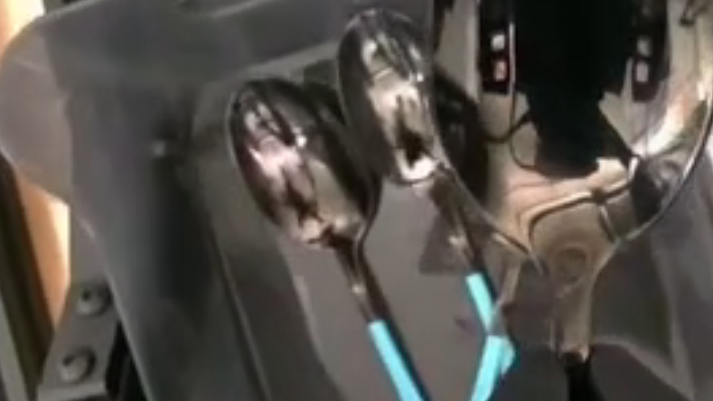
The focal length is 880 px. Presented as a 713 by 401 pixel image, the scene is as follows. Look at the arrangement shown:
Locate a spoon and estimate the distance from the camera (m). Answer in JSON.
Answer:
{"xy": [573, 6], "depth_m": 0.100}

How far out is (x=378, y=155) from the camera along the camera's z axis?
237mm

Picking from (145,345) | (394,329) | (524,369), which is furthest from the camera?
(394,329)

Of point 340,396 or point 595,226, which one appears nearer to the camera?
point 595,226

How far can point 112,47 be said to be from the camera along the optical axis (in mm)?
214

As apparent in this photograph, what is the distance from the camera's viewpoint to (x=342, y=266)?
256 mm

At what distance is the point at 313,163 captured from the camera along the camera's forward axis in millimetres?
242

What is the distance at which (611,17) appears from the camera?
0.326 ft

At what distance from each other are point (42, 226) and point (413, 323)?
0.371 ft

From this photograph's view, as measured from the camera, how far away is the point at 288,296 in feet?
0.877

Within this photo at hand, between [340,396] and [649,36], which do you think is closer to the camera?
[649,36]

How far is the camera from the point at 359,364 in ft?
0.863

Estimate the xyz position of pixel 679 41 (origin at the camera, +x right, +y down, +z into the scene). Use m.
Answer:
(0.038, -0.019, 0.099)

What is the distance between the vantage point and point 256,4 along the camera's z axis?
8.32 inches

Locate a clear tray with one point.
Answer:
(153, 142)

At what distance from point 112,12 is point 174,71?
0.045 meters

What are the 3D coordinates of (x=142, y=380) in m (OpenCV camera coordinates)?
(-0.051, 0.044, 0.222)

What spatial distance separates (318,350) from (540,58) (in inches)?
7.05

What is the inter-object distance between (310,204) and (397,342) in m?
0.049
